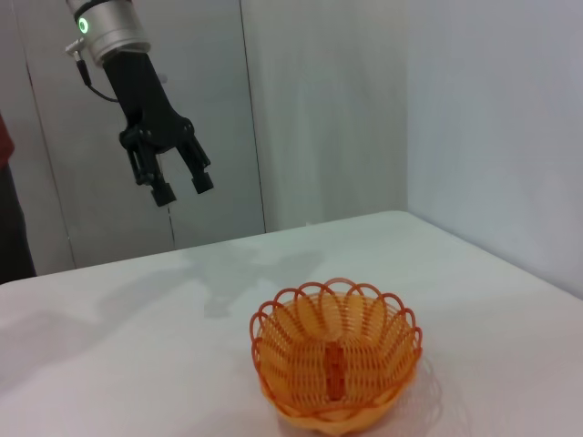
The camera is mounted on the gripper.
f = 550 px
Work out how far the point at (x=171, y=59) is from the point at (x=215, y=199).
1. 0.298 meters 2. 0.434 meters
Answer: 2. 0.434 meters
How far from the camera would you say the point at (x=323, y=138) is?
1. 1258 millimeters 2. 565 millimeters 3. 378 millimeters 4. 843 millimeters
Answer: 1. 1258 millimeters
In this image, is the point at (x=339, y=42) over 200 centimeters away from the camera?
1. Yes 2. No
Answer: 2. No
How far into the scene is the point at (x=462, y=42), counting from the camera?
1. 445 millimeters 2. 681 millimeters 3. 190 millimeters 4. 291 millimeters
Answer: 2. 681 millimeters
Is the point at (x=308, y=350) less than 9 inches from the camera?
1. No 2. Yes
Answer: 1. No
